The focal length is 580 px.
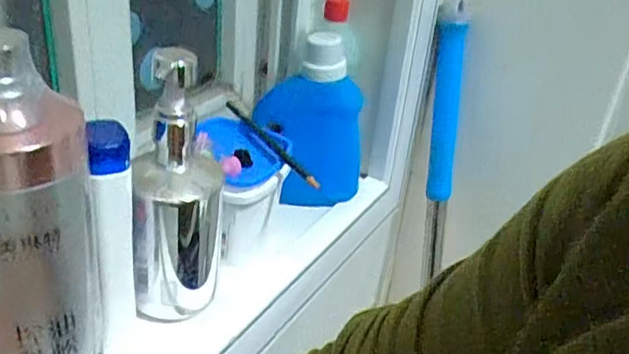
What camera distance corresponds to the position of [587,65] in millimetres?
834

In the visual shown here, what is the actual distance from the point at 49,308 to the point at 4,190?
7.9 centimetres

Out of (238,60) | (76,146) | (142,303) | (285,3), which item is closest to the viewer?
(76,146)

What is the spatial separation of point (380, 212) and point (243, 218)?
0.26 m

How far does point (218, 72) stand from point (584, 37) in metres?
0.52

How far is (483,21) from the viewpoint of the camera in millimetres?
650

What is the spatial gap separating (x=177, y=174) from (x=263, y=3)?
0.858 feet

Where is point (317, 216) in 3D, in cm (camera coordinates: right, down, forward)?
(0.3, 4.2, 61.5)

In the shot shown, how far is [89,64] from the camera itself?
0.42 meters

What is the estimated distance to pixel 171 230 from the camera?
42.3 centimetres

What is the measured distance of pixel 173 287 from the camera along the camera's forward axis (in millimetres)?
453

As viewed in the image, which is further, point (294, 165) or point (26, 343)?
point (294, 165)

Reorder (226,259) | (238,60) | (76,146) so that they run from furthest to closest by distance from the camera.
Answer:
(238,60) > (226,259) > (76,146)

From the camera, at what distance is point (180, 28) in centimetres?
58.9

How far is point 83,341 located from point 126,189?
97 mm

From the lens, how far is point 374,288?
83.6 centimetres

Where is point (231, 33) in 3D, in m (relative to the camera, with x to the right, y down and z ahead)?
(-0.087, -0.150, 0.608)

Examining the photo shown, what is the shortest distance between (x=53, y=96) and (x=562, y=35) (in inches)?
26.38

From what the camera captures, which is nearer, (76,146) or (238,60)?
(76,146)

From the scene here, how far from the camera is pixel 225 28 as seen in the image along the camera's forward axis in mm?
602

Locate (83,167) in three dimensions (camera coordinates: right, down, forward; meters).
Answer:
(-0.125, -0.005, 0.315)

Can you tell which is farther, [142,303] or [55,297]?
[142,303]

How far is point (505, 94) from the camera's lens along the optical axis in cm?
78.2
